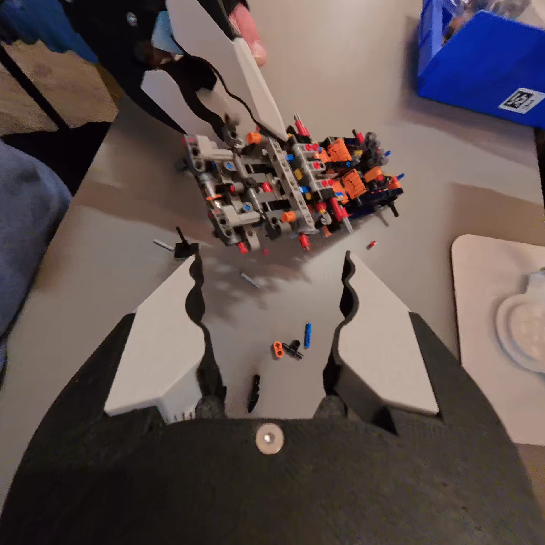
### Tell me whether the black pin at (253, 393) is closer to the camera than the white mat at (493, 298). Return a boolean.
True

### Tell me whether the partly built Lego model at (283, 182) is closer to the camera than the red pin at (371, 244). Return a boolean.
True

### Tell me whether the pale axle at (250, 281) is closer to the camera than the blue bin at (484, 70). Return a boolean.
True

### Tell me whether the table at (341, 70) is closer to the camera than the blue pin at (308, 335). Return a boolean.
False

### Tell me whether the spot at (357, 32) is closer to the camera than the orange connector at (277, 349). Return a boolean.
False

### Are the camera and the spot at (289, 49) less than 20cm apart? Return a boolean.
False

